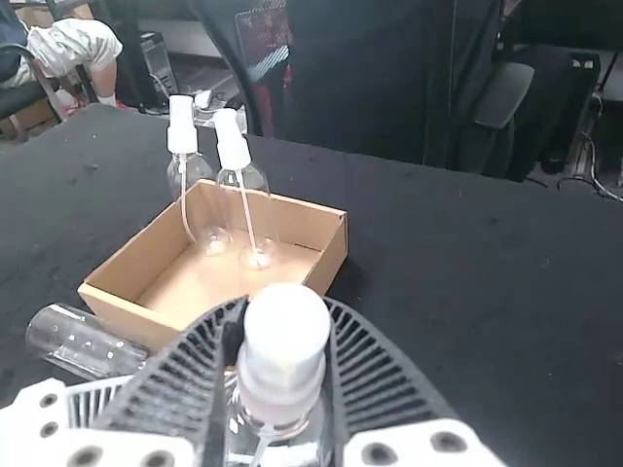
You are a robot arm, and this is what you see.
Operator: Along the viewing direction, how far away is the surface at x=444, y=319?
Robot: 32.0 centimeters
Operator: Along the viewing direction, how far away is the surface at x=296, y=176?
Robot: 46.6 centimeters
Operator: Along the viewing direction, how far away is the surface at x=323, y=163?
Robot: 47.6 centimeters
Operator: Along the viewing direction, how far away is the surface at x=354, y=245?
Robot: 38.7 centimeters
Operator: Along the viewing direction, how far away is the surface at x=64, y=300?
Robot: 38.0 centimeters
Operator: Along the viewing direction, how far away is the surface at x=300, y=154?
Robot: 49.3 centimeters
